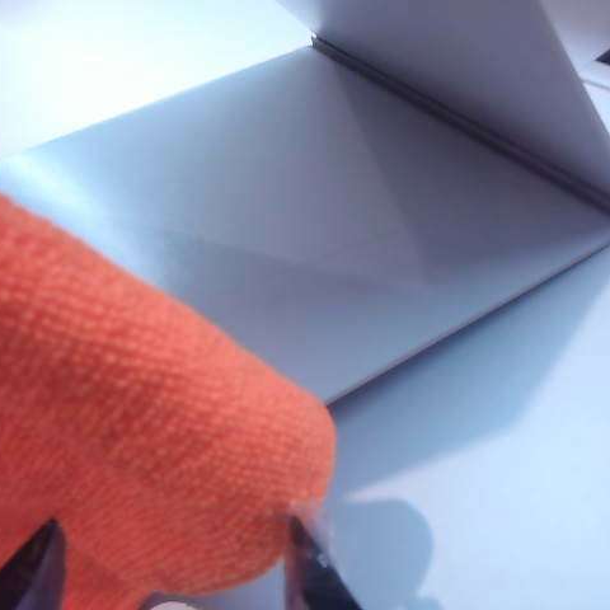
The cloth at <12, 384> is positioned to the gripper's left.
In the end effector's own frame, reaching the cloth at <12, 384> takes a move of 2.6 cm to the left, 2.3 cm up and 0.8 cm forward.
